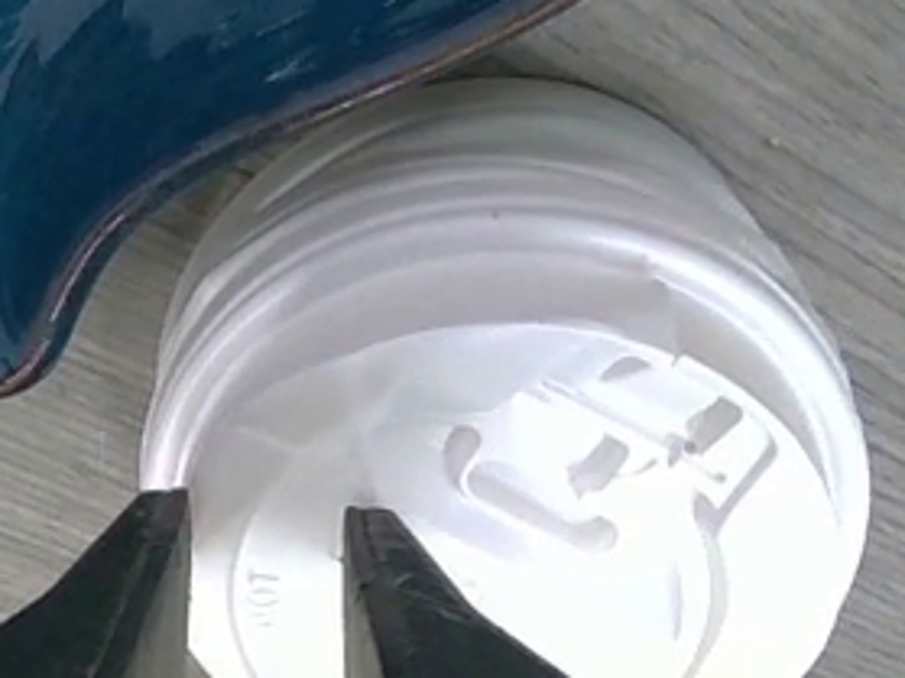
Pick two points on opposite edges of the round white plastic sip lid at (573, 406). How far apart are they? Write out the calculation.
True span ≈ 8.1 cm
Endpoints: (145, 469), (841, 367)
Span in pixels = √((841 − 145)² + (469 − 367)²) = 703 px
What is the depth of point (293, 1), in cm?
13.0
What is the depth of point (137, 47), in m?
0.133
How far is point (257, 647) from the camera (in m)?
0.155
